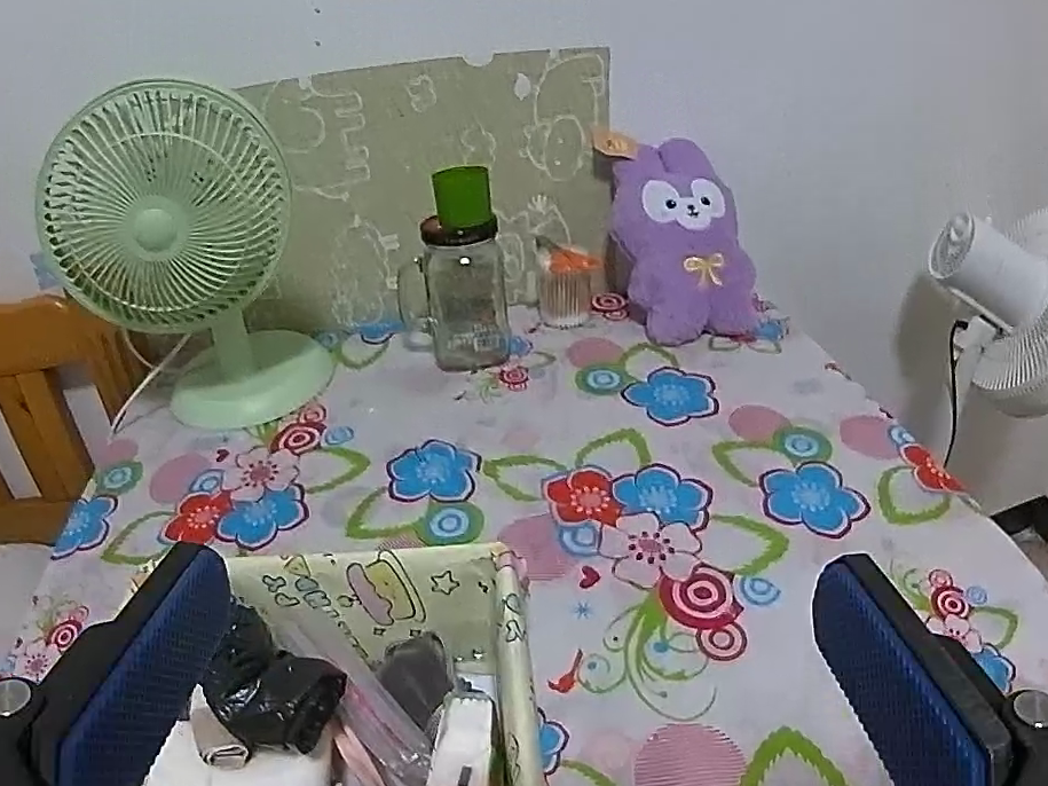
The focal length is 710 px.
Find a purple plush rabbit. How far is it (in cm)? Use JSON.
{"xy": [685, 237], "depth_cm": 68.4}
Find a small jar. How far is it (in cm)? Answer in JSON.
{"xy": [566, 287], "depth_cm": 72.9}
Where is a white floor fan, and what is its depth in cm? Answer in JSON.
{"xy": [1023, 307], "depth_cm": 71.1}
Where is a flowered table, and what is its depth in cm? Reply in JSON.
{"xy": [738, 462], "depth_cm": 51.9}
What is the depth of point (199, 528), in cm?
49.3
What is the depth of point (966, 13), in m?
0.731
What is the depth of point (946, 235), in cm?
76.6
